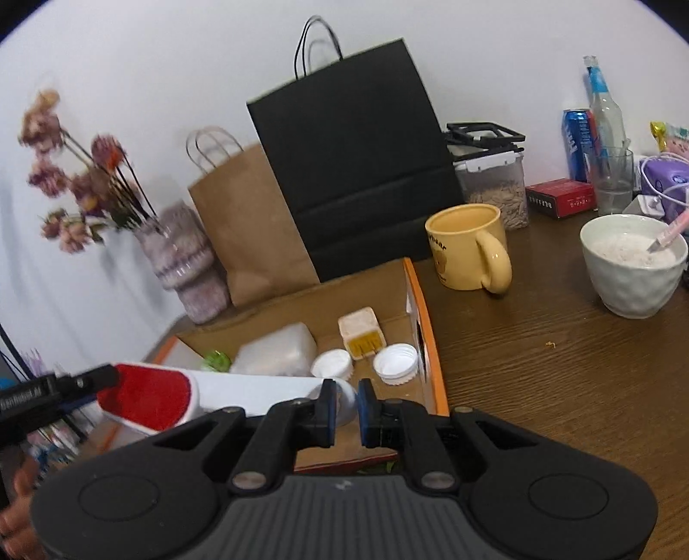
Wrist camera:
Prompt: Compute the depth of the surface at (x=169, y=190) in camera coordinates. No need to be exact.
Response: 59 cm

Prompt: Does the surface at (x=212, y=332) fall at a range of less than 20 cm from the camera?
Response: nope

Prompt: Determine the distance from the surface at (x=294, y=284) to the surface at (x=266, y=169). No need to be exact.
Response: 21 cm

